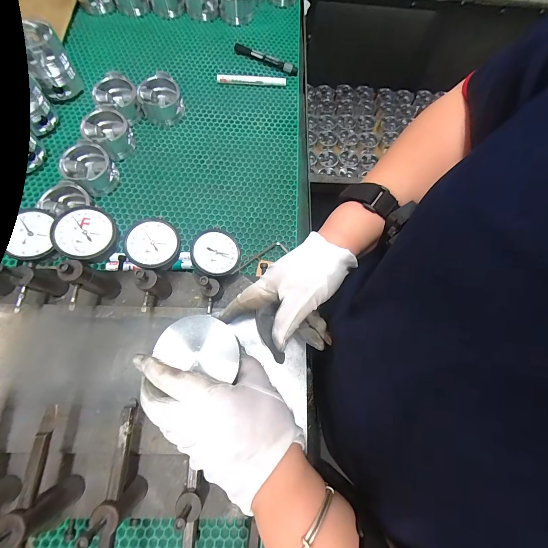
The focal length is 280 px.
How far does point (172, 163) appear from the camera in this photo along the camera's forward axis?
544mm

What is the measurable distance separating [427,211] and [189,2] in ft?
2.75

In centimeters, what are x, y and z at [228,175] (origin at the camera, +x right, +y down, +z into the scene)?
(-8.7, -18.9, 54.2)

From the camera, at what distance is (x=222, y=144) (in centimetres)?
56.8

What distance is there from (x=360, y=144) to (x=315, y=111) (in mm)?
277

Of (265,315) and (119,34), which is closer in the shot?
(265,315)

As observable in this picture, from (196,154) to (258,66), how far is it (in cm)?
28.9

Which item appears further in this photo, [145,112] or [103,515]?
[145,112]

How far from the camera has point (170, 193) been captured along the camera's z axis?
52.3 centimetres

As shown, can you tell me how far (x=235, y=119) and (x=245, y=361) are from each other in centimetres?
52.6

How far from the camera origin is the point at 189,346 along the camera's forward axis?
258mm

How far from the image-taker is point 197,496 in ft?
0.82

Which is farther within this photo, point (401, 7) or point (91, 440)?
point (401, 7)

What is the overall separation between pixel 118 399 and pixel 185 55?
74.3 centimetres

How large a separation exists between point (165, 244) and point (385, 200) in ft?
0.74

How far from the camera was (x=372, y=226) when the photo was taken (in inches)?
10.33

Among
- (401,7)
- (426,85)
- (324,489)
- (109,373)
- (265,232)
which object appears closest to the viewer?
(324,489)

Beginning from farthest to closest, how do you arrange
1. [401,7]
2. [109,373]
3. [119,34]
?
[401,7] > [119,34] > [109,373]

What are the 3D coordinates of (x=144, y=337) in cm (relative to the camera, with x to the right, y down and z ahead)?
(-14.3, 7.1, 31.2)

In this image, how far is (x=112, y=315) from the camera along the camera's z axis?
12.48 inches

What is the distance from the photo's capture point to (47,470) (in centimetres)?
28.1

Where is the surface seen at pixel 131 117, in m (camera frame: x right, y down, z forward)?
(-0.293, -0.322, 0.581)

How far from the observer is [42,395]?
0.970 ft
